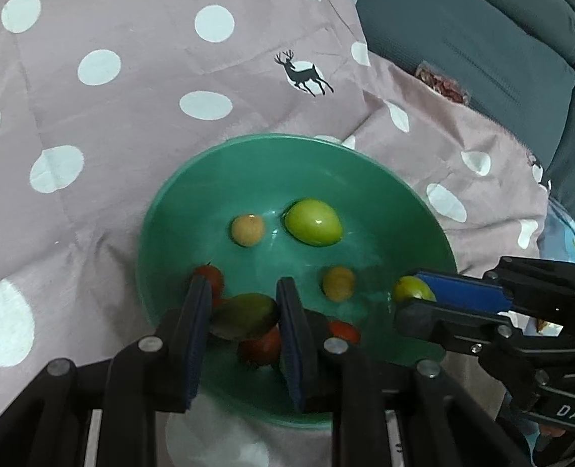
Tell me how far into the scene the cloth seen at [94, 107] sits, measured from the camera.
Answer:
Depth: 31.2 centimetres.
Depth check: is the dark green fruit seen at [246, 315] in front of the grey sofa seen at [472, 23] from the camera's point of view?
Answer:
yes
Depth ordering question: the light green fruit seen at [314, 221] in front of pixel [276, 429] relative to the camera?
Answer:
no
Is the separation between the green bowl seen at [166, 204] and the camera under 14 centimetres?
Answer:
no
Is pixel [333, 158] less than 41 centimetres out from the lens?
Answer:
yes
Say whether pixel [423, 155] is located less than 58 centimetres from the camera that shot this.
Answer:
yes
